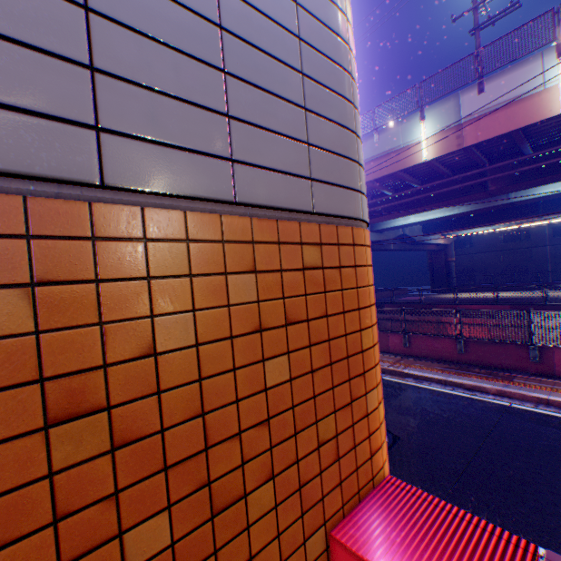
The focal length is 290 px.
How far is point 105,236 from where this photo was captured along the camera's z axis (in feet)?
4.47

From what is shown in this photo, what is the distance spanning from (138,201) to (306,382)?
1.62 meters

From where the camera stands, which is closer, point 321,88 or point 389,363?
point 321,88

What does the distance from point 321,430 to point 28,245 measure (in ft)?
7.05

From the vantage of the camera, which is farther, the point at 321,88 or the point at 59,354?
the point at 321,88

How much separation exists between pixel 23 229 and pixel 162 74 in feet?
3.49

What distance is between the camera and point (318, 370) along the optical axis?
2247 mm

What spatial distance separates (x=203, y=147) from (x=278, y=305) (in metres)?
1.09

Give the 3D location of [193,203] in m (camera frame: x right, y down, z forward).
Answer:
(-0.50, -0.44, 1.68)

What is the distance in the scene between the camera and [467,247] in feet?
164

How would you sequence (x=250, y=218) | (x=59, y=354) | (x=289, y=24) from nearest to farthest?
(x=59, y=354), (x=250, y=218), (x=289, y=24)

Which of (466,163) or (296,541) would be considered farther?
(466,163)

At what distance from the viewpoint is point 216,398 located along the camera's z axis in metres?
1.68

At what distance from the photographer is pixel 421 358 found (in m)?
12.9

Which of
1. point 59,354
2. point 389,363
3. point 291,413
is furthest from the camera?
point 389,363

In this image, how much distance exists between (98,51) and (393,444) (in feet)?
27.8

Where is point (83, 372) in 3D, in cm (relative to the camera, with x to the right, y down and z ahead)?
(-86, 40, 127)

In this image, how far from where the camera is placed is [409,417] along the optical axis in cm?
831

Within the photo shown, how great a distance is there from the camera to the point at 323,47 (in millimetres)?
2510

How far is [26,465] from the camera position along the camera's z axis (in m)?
1.14

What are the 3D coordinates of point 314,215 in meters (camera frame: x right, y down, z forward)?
(0.28, -0.52, 2.35)

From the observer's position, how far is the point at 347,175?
2.63 meters

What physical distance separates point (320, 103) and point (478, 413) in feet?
30.9
